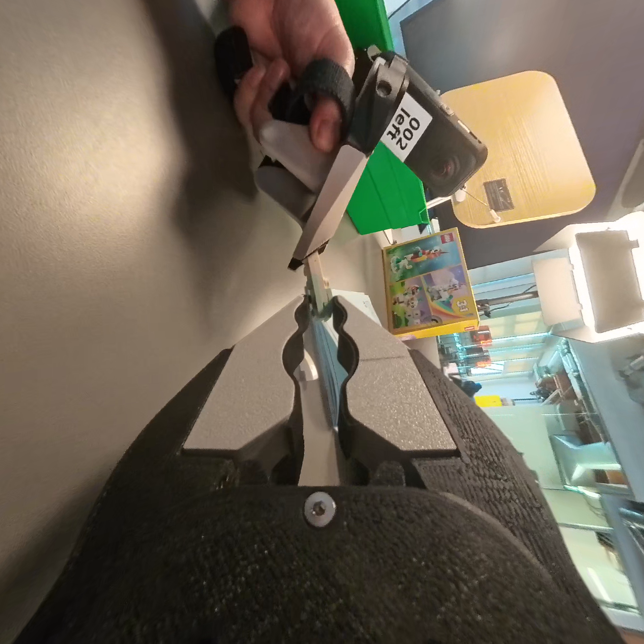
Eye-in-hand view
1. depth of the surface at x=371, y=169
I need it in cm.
The surface at x=371, y=169 sits about 32.2 centimetres away.
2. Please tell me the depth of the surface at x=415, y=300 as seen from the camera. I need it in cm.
It's about 48.6 centimetres away.
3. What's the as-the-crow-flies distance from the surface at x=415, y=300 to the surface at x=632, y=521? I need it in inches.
About 227.3 inches, straight-line.
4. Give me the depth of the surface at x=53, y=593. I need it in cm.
The depth is 4.4 centimetres.
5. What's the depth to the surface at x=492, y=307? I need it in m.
It's roughly 4.869 metres from the lens.
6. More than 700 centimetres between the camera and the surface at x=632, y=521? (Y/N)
N.
